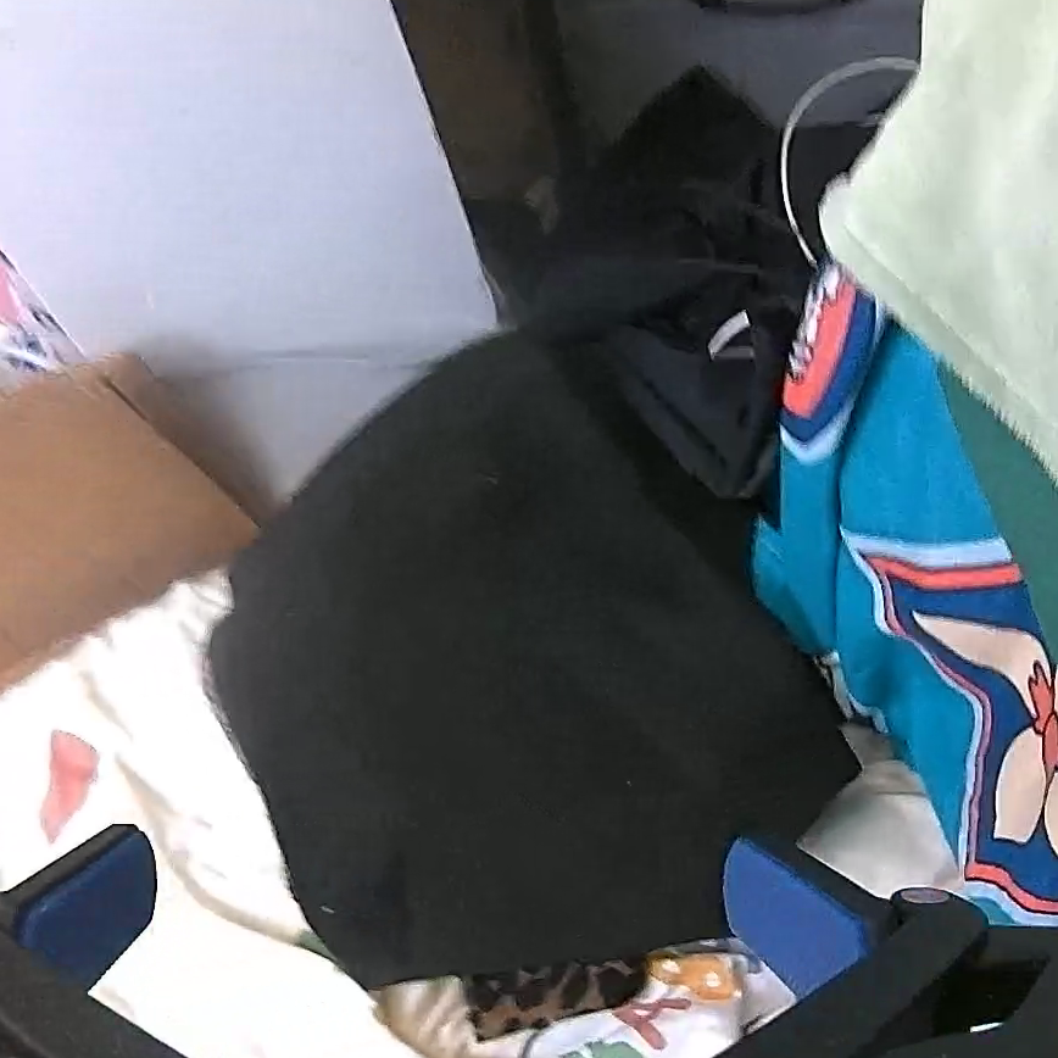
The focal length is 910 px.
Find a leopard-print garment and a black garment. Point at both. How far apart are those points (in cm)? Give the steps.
Leopard-print garment: pixel (523, 998), depth ≈ 43.1 cm
Black garment: pixel (510, 690), depth ≈ 45.1 cm
Gap across the image ≈ 15.7 cm
Depth gap = 45.1 − 43.1 = 2.0 cm
Straight-line distance = √(gap across the image² + depth gap²) = √(15.7² + 2.0²) = 15.8 cm
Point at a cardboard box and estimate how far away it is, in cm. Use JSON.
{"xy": [42, 514], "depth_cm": 54.4}
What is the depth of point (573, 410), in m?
0.518
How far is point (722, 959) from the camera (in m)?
0.416
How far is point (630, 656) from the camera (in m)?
0.453
